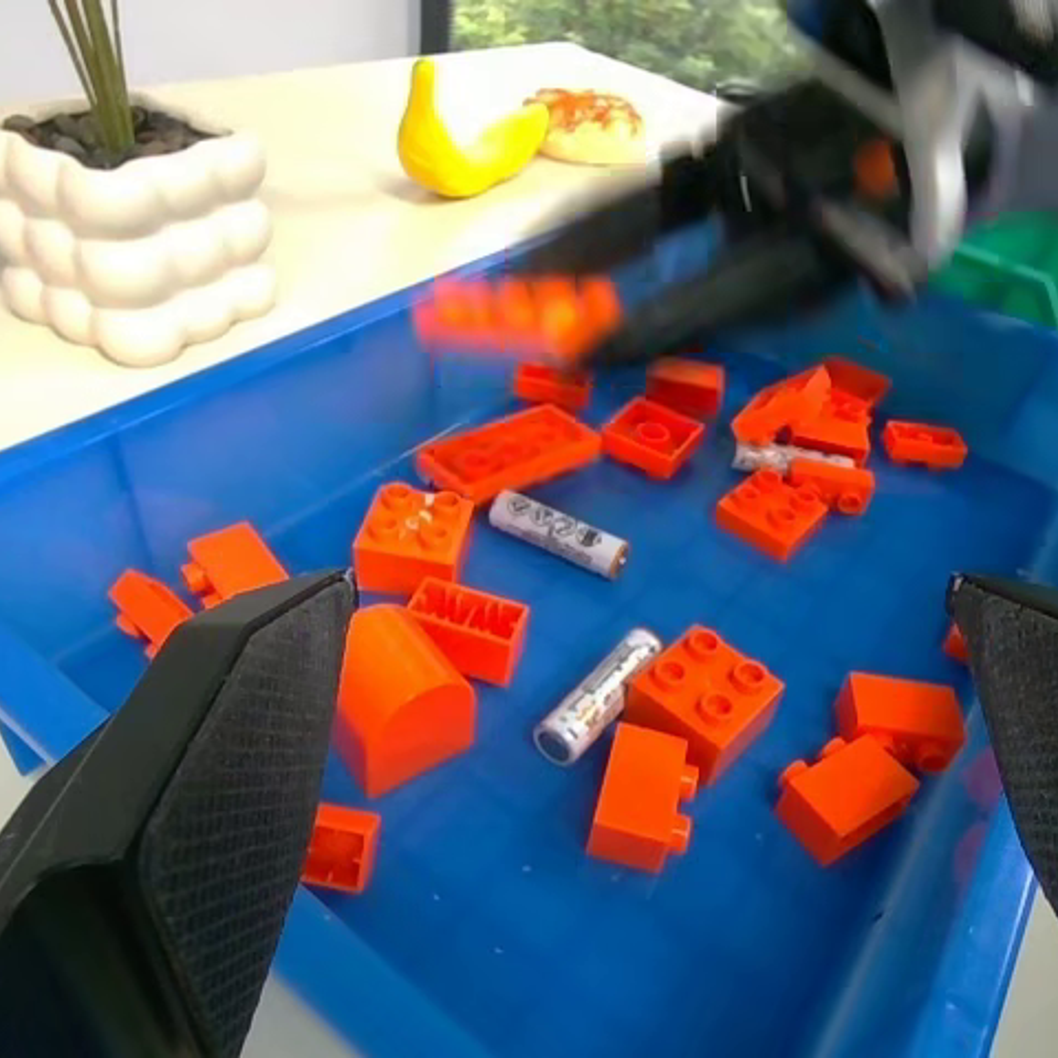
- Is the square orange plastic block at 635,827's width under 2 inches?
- Yes
